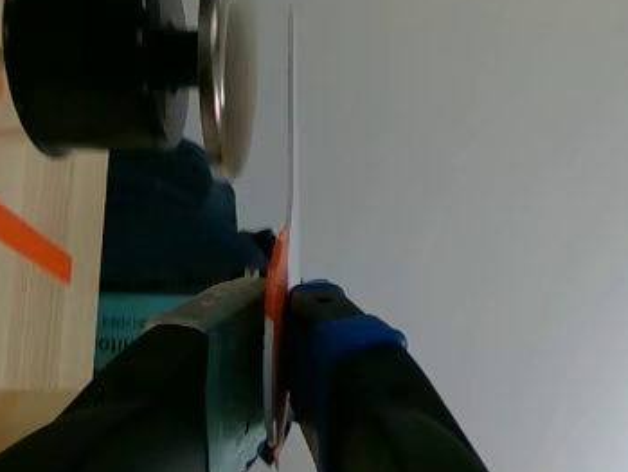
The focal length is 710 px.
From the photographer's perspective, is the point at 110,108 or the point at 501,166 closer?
the point at 110,108

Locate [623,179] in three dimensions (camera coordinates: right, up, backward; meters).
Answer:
(0.483, 0.089, -1.081)

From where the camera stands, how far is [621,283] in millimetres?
1166

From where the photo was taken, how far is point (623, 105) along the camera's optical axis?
1.030 m

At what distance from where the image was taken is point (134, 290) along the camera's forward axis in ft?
2.055

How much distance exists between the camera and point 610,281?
1165 millimetres

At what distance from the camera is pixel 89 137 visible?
0.140 m

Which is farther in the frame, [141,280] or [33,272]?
[141,280]

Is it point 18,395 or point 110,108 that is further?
point 18,395

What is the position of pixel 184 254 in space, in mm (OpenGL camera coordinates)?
(-114, -17, -629)

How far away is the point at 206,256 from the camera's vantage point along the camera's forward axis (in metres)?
0.635

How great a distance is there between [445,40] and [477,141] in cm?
15.8

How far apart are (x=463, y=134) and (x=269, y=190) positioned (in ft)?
1.001

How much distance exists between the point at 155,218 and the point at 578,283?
80.1 centimetres

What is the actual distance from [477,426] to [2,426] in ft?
3.931

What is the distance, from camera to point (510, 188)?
1091mm

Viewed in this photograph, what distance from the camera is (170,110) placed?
143mm

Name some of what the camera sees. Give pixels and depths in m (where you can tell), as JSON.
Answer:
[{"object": "disc", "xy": [292, 112]}, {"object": "cap", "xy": [225, 40], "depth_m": 0.135}]
